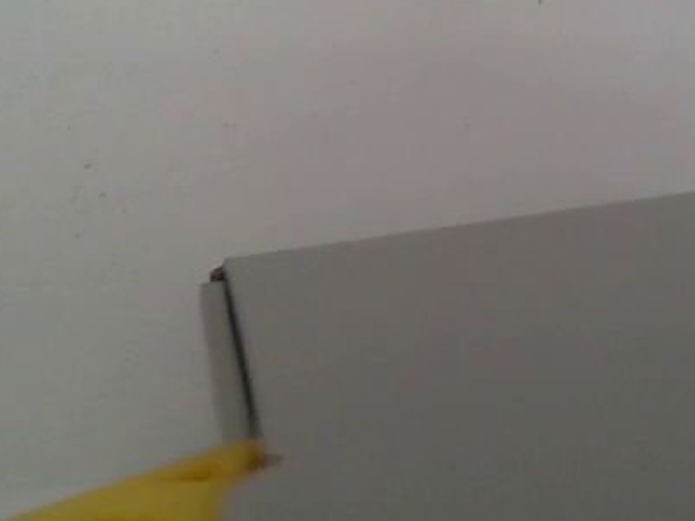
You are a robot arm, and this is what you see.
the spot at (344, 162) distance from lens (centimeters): 20.4
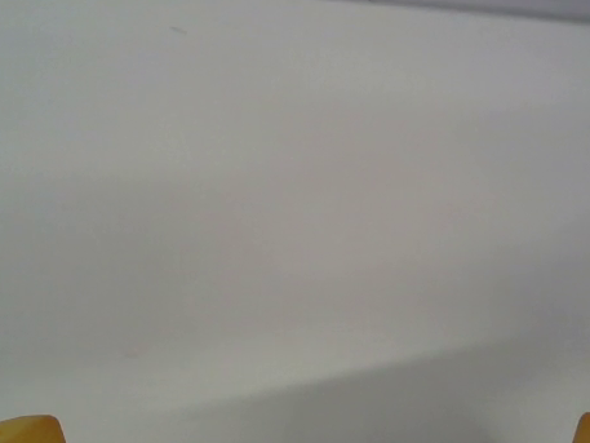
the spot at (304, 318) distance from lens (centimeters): 30.3
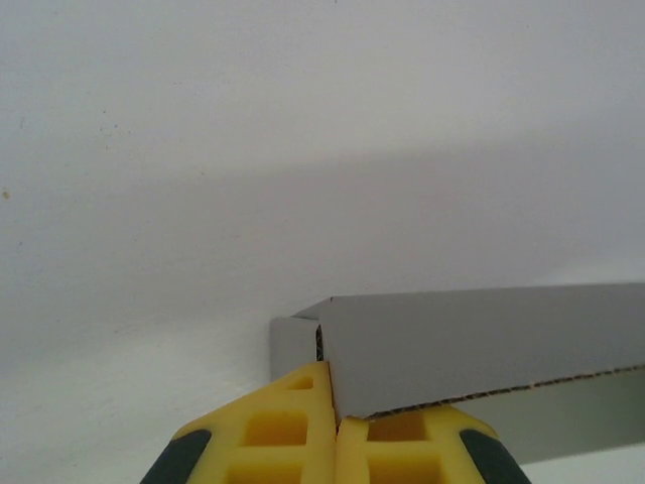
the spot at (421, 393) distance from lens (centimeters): 7.2
